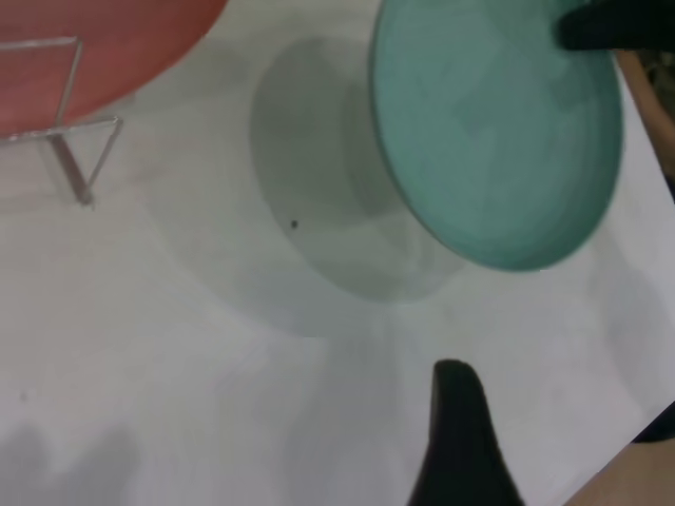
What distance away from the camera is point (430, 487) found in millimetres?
85

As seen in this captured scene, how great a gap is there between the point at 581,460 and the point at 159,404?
0.357 meters

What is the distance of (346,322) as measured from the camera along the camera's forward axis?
41.7 cm

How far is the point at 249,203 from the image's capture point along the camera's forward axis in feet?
1.296

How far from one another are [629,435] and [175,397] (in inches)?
16.58

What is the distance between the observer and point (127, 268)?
1.117 ft

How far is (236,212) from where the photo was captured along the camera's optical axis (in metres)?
0.388

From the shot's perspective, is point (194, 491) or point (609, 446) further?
point (609, 446)

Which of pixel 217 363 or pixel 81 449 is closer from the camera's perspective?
pixel 81 449

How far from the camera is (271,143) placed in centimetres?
41.6

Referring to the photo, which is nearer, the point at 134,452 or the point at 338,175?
the point at 134,452

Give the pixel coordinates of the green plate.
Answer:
[496, 137]

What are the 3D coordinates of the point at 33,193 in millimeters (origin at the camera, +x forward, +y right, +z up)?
(323, -154, 33)

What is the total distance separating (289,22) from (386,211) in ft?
0.483

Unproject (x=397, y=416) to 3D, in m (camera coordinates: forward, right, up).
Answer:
(0.423, 0.034, -0.102)

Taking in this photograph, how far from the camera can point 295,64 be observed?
44.4 centimetres

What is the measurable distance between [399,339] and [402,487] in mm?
356

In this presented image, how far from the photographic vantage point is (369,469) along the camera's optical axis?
40.1 centimetres
